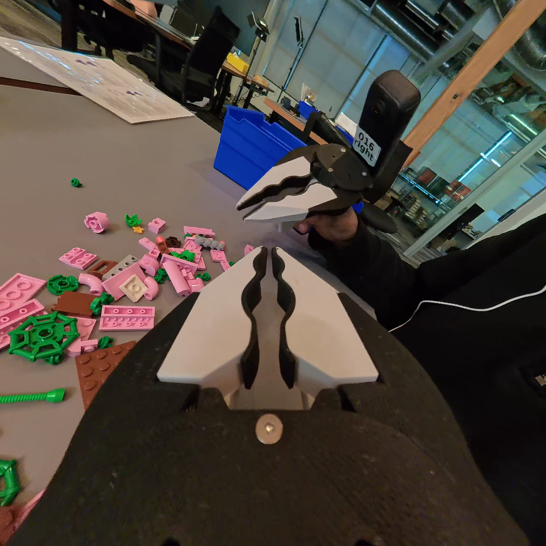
**Question:** The white printed instruction sheet at x=97, y=80 is how far from the camera?
**Answer:** About 43.3 cm.

**Question:** How far is the white printed instruction sheet at x=97, y=80 located from pixel x=105, y=230?
**Answer:** Just about 43.2 cm.

**Question:** Next: pixel x=428, y=435 or pixel x=280, y=234, which is closer to the camera?
**Answer:** It looks like pixel x=428, y=435 is nearer.

**Question:** Given pixel x=259, y=26 and pixel x=526, y=333, return the one farther from the camera.
**Answer:** I'd go with pixel x=259, y=26.

**Question:** Could you check which is nearer to the camera, pixel x=113, y=321 or pixel x=105, y=230?
**Answer:** Pixel x=113, y=321 is nearer the lens.

**Question:** How far does the camera sit from pixel x=432, y=231?
**Answer:** It's 347.2 cm away.

**Question:** Straight-line distance, pixel x=113, y=321 to pixel x=280, y=234?
**Answer:** Around 28.1 cm.

